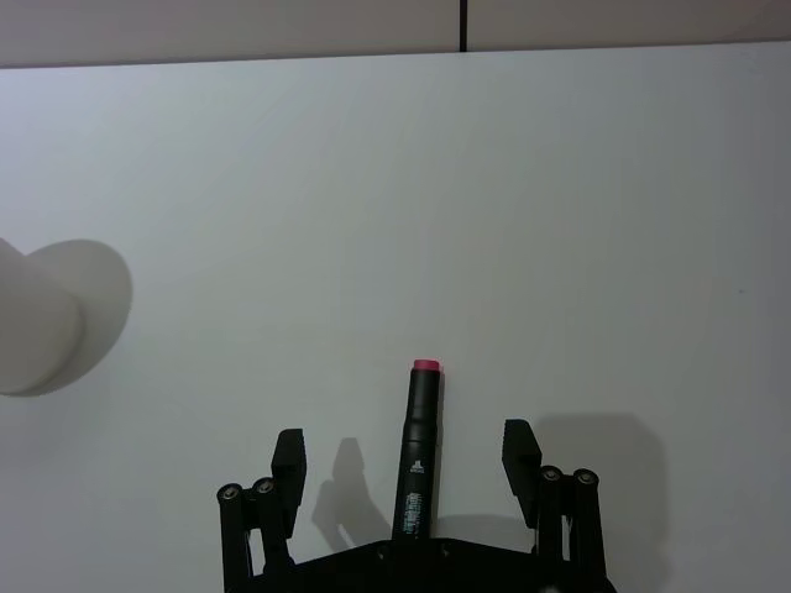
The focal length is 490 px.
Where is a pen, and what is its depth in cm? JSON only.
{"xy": [417, 451], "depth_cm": 20.5}
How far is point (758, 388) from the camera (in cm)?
22.1
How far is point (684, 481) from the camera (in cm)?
21.0
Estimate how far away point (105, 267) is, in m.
0.280
